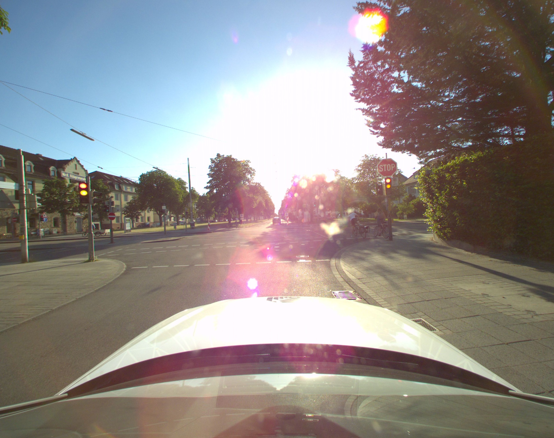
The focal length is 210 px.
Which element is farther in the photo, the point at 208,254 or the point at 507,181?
the point at 208,254

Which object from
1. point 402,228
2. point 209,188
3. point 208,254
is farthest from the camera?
point 209,188

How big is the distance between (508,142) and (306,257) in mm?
6283

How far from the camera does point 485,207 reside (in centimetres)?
575

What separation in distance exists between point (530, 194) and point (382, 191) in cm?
3440

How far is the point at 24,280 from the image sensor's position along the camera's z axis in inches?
213

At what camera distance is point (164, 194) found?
57.2m

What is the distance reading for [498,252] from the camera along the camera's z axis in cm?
578

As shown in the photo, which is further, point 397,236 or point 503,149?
point 397,236

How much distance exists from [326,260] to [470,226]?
4.43m

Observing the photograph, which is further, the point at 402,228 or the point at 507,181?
the point at 402,228

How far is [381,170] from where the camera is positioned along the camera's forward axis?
33.8 ft

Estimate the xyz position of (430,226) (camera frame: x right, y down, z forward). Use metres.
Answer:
(6.47, 0.39, 8.93)

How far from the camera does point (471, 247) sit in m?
6.59

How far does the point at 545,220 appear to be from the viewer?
455 cm

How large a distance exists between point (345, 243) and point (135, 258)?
9681 mm

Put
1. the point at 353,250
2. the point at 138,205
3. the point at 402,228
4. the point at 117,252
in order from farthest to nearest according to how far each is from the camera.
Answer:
1. the point at 138,205
2. the point at 402,228
3. the point at 117,252
4. the point at 353,250

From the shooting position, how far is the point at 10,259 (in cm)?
1045

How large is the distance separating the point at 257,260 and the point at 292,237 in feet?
23.0

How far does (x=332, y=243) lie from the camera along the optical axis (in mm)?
10926

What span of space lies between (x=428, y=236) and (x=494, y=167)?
6.48m

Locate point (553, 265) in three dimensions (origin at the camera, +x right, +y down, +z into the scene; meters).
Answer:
(5.90, 1.02, 4.48)

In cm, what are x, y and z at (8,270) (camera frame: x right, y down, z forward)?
(-909, 173, 692)
